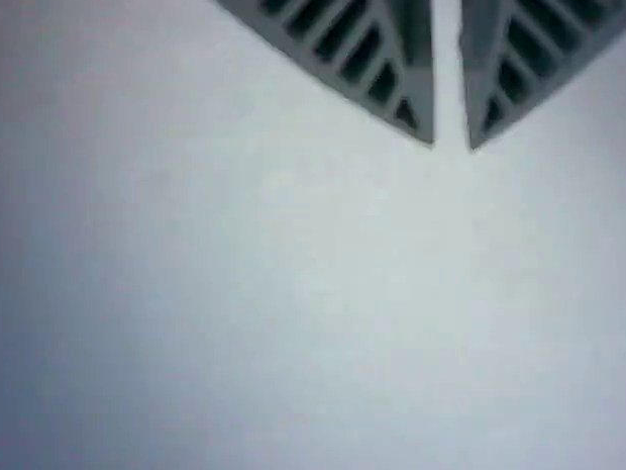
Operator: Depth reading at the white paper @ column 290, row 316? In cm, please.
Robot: From the viewpoint of this photo, the white paper @ column 290, row 316 is 18.6 cm away.
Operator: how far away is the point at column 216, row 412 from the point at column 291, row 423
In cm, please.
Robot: The point at column 291, row 423 and the point at column 216, row 412 are 2.8 cm apart.
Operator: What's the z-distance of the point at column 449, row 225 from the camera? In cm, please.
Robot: The point at column 449, row 225 appears at a camera distance of 20.8 cm.
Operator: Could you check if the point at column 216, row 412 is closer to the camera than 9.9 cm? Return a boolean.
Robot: false
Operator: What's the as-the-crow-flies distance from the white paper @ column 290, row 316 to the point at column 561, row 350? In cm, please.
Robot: The Euclidean distance from the white paper @ column 290, row 316 to the point at column 561, row 350 measures 11.1 cm.
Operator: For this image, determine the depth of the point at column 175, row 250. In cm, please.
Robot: The camera sees the point at column 175, row 250 at a depth of 19.2 cm.
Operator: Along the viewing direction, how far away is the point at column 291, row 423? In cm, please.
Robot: The image puts the point at column 291, row 423 at a depth of 17.1 cm.
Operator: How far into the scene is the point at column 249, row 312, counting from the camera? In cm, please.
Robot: The point at column 249, row 312 has a depth from the camera of 18.5 cm.
